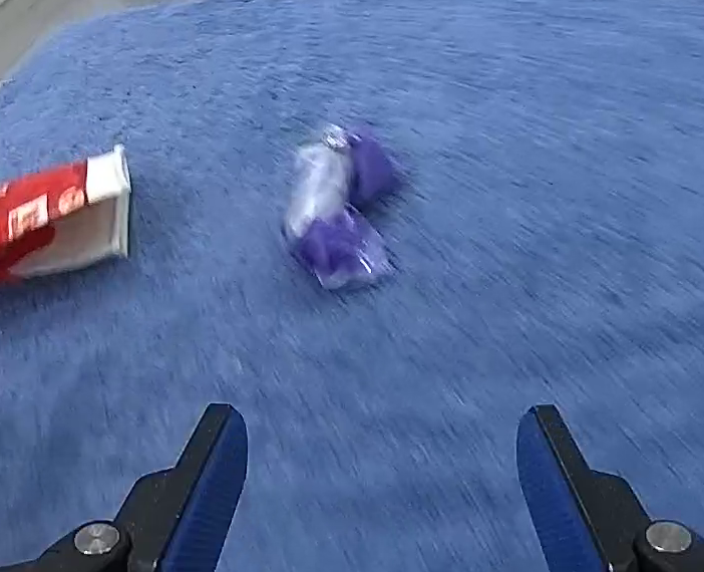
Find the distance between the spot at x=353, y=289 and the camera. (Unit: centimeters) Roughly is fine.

22 centimeters

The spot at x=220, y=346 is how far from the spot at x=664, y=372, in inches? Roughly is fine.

6 inches

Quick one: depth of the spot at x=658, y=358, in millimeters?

180 millimeters

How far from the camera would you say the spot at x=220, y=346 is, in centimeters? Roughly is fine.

22 centimeters

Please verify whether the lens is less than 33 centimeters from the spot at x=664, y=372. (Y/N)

Y

